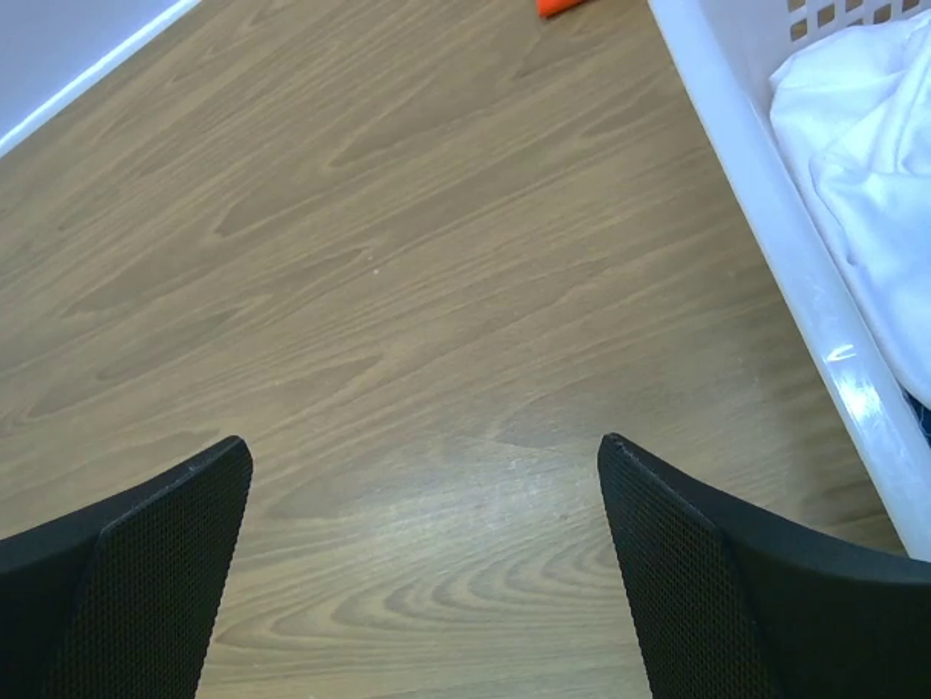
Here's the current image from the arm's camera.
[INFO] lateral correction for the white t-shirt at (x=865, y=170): Right 146 millimetres
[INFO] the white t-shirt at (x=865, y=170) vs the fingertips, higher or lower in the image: Higher
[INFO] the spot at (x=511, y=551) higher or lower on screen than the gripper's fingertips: Lower
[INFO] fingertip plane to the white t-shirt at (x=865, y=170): 95 millimetres
